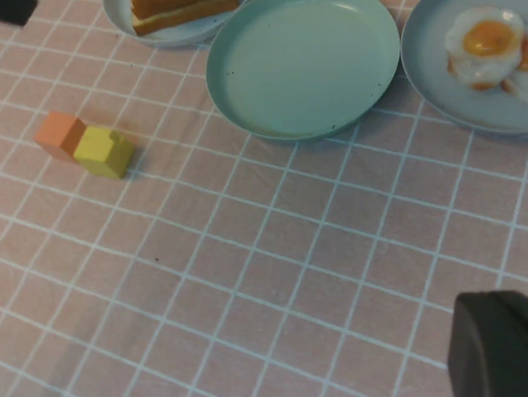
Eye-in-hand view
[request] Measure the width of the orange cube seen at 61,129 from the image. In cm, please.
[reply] approx. 4.0 centimetres
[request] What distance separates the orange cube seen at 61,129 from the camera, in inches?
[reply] approx. 20.4 inches
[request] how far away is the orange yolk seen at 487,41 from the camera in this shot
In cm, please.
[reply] approx. 48.0 centimetres
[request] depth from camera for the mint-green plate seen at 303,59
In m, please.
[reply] approx. 0.537 metres
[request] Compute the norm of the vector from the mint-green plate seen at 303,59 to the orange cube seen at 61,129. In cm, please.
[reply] approx. 24.3 centimetres
